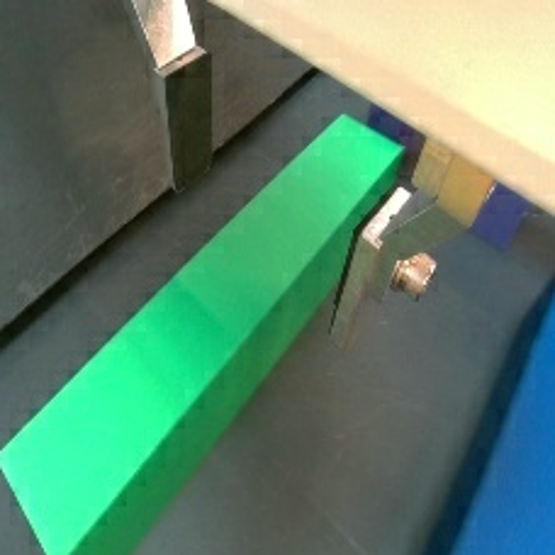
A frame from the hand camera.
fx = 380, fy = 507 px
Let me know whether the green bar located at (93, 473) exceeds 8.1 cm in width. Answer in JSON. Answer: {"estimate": false}
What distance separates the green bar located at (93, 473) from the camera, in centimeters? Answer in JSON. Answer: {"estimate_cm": 12}
